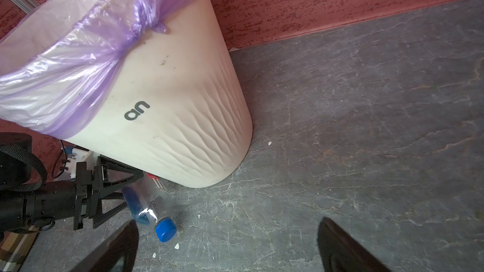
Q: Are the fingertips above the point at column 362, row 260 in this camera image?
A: Yes.
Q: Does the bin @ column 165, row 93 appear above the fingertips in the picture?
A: Yes.
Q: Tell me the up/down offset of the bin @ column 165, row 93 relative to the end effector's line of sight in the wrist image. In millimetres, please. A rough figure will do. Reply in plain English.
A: 36 millimeters up in the tool frame.
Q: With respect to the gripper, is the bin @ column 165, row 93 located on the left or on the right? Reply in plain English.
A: Left, I think.
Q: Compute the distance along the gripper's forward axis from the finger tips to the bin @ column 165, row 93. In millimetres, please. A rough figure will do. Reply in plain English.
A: 101 millimeters.
